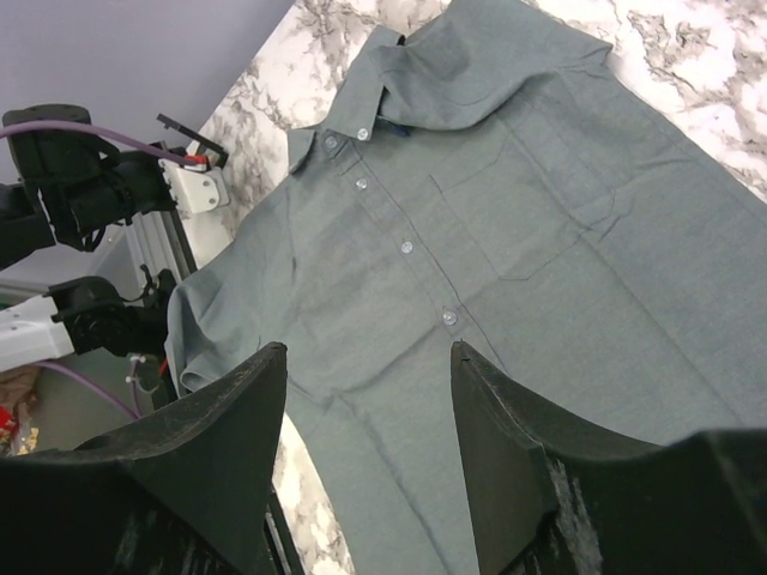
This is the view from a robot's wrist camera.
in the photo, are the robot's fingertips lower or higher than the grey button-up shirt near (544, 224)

lower

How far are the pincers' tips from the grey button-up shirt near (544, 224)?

around 27.5 cm

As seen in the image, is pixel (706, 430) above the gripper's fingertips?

no

